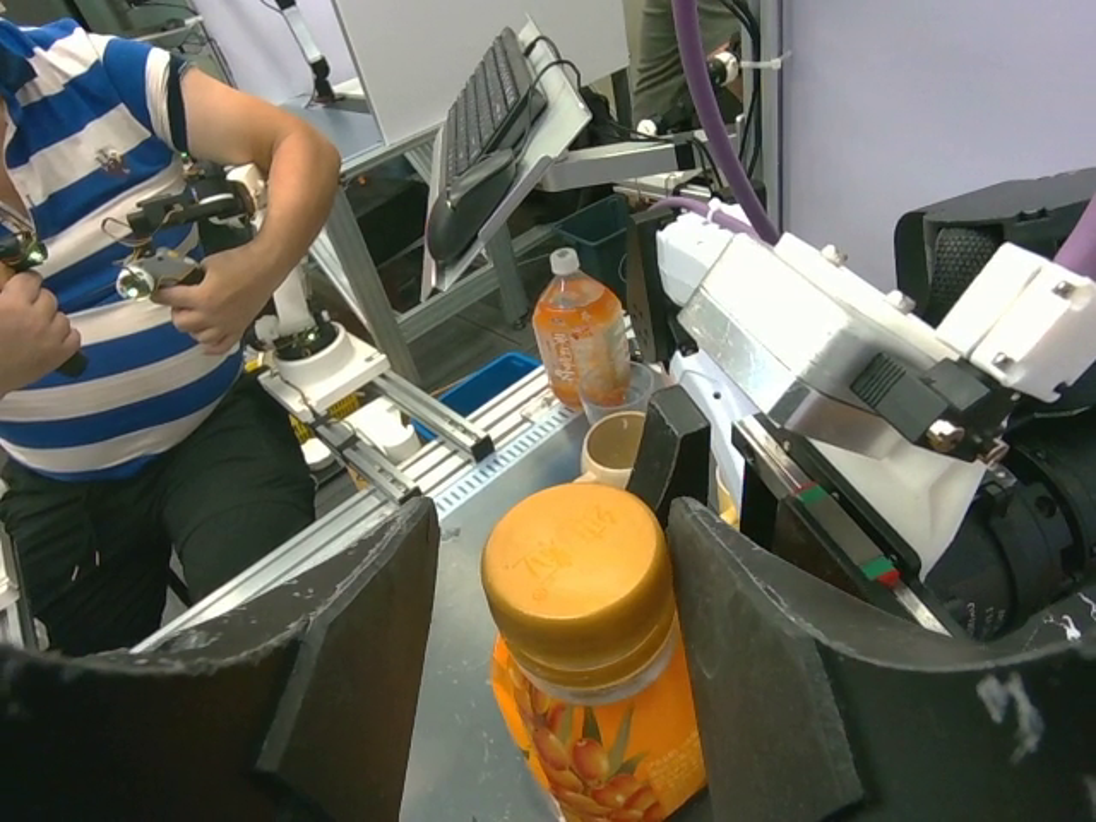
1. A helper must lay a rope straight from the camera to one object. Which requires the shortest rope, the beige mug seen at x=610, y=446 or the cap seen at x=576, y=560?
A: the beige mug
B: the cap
B
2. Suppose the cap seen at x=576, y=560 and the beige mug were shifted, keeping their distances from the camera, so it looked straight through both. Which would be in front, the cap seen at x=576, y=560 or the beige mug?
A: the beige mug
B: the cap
B
